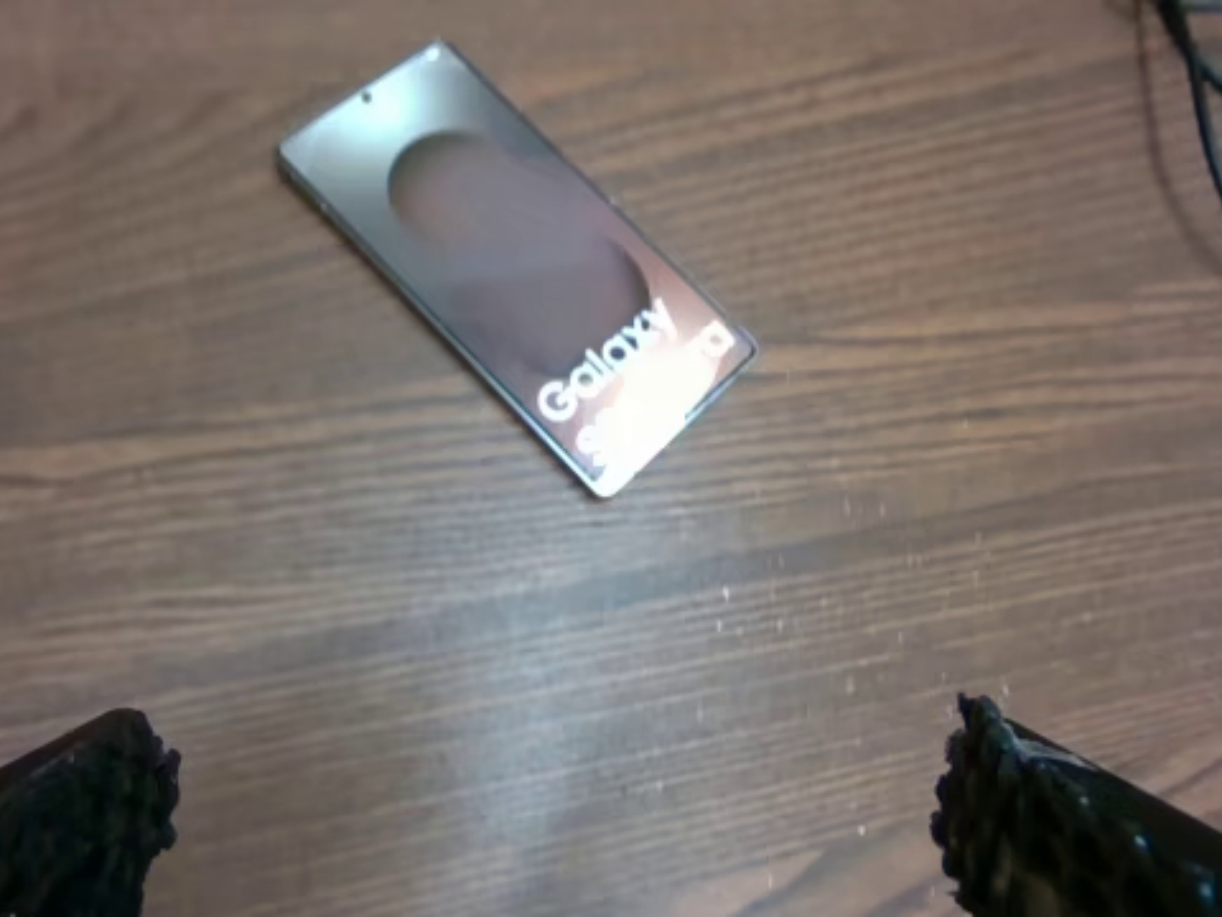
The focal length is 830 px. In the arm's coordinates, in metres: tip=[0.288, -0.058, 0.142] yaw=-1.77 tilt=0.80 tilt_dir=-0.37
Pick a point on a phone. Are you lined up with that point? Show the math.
Phone: pixel (594, 334)
Where the gripper would land if lowered straight down: (470, 744)
Offset right in the picture: about 0.035 m
Offset up in the picture: about 0.130 m
Picture right, in the arm's axes = (cos(yaw), sin(yaw)) = (cos(-1.77), sin(-1.77)) = (-0.198, -0.980)
Picture up, in the arm's axes = (-sin(yaw), cos(yaw)) = (0.980, -0.198)
Move = offset right * picture right + offset up * picture up = 0.035 * (-0.198, -0.980) + 0.130 * (0.980, -0.198) = (0.120, -0.060) m
Target = tip + move = (0.288, -0.058) + (0.120, -0.060) = (0.408, -0.118) m
Length of the move = sqrt(0.120^2 + (-0.060)^2) = 0.134 m
Lined up (within 0.02 m)? 0.134 >= 0.02, so no
